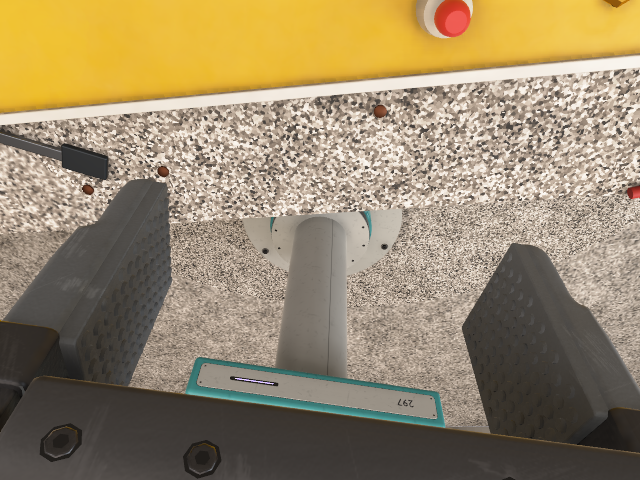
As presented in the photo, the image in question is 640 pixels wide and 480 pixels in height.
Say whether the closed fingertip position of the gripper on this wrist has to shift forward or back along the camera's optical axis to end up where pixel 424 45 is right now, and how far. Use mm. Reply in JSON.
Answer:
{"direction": "forward", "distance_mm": 318}

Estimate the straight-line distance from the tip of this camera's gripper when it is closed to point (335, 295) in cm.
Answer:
100.3

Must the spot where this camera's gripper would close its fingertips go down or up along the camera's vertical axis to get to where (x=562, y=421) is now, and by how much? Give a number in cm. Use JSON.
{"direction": "down", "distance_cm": 3.1}

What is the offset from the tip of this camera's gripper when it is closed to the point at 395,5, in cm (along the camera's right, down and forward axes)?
(7.0, -23.5, 29.7)

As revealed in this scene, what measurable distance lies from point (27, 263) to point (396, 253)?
1443 millimetres

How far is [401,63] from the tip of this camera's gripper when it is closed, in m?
0.391

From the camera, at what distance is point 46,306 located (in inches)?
3.08

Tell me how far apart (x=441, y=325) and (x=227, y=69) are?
1.612m

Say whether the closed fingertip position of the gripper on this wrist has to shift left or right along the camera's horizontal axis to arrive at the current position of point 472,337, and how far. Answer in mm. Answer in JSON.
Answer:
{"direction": "right", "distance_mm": 44}

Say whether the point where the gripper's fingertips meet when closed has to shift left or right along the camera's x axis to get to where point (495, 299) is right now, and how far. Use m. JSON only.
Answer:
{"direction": "right", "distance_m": 0.047}

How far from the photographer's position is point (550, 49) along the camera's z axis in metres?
0.446

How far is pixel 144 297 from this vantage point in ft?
0.357

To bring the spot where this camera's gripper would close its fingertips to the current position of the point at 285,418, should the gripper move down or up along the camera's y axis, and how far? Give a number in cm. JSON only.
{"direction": "down", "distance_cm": 1.9}

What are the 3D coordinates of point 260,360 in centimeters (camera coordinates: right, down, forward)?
(-28.0, 56.7, 207.0)

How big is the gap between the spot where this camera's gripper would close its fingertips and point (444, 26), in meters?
0.329

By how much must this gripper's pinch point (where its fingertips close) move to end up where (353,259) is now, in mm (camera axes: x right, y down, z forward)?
(108, 58, 1335)

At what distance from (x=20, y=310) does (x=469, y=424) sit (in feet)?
8.550

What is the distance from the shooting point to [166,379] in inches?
86.70

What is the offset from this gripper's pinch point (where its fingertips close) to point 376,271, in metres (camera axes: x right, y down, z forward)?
(0.213, 0.114, 1.553)

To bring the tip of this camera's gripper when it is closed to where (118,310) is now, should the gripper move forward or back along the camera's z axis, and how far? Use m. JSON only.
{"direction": "back", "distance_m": 0.039}
